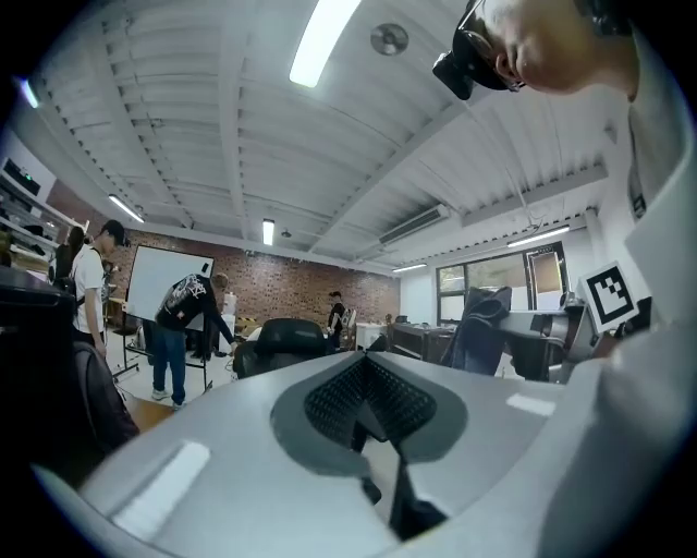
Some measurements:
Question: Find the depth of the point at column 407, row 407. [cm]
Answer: 6.6 cm

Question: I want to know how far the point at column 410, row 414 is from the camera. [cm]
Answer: 6.4 cm

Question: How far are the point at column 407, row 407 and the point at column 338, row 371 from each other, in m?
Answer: 0.041 m

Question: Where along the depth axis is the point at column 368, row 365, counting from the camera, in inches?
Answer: 3.8 in

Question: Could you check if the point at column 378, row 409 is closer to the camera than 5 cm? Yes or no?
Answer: no

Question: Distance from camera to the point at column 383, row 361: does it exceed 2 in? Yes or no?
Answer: yes

